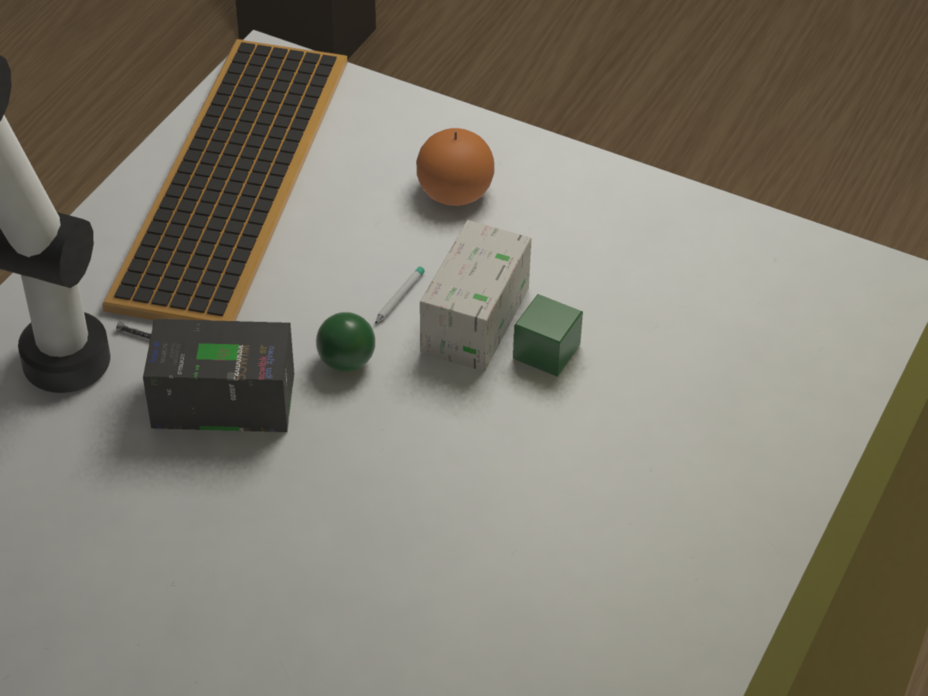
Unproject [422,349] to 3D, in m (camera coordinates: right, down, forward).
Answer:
(-0.040, 0.001, 1.807)

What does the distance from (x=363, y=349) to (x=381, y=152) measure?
12.97 inches

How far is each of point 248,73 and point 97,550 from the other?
0.65 meters

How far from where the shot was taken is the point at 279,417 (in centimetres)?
172.6

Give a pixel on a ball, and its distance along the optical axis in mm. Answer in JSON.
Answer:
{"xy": [346, 342], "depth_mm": 1754}

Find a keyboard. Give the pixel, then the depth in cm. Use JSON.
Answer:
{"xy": [227, 185], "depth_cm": 194.9}

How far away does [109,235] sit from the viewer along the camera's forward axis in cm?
192.0

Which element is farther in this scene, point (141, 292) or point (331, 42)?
point (331, 42)

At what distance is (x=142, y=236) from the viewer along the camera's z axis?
1900 millimetres

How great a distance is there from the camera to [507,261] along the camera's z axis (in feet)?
5.91

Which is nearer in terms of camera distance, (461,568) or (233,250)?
(461,568)

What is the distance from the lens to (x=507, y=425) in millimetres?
1750

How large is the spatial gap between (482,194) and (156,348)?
40.9 centimetres

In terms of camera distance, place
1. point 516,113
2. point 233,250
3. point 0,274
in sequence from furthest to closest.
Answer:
point 516,113
point 0,274
point 233,250

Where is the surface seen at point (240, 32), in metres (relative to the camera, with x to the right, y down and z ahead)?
(-0.421, -0.596, 3.542)

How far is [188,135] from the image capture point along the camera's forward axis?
2.01 meters

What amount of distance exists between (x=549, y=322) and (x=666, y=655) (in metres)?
0.36

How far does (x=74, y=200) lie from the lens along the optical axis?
325.2 cm

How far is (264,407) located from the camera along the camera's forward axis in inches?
67.56
